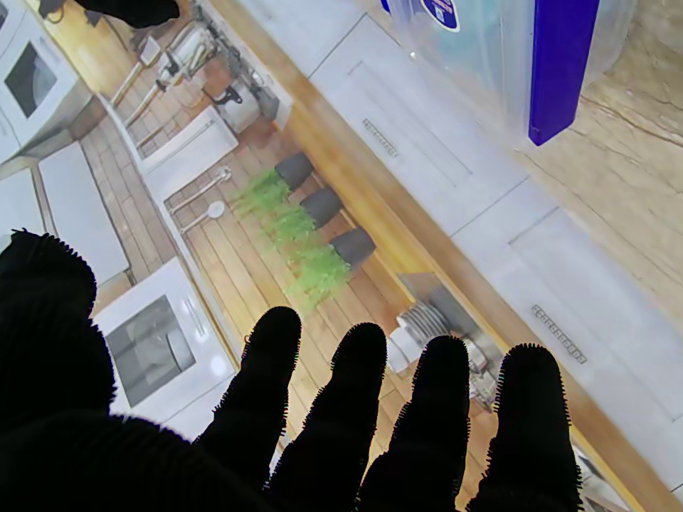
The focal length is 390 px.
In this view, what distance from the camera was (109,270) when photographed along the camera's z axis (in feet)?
2.047

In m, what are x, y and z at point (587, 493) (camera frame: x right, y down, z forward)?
(0.259, 0.252, 0.425)

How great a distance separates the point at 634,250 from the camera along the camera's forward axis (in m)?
0.397

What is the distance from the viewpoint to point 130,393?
1.756ft

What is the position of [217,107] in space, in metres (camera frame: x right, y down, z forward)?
(-0.225, -0.267, 0.690)

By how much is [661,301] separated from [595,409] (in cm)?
13.5

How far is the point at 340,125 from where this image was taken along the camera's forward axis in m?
0.617

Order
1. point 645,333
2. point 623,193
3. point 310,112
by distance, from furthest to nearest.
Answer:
point 310,112 → point 645,333 → point 623,193

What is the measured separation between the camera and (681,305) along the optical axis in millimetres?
390

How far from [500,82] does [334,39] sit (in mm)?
494

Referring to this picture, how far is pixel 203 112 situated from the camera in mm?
695

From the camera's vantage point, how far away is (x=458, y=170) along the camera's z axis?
21.38 inches

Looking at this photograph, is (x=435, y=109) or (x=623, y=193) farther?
(x=435, y=109)

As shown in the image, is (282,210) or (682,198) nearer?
(682,198)

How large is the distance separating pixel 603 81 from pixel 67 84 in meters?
0.934

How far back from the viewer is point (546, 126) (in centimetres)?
22.4

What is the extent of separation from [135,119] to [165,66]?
116 millimetres
